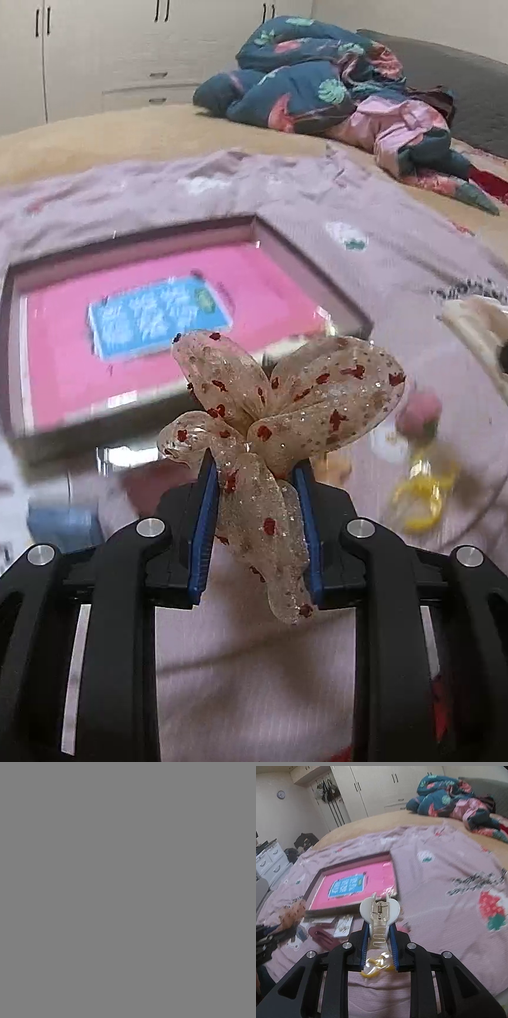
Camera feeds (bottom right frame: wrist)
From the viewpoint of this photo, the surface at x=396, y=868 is 36.7 centimetres away.
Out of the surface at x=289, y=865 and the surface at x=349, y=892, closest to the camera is the surface at x=349, y=892.
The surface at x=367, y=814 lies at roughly 219.9 centimetres from the camera.
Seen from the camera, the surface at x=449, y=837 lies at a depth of 45.4 centimetres.
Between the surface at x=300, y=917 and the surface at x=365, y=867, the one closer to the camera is the surface at x=300, y=917.
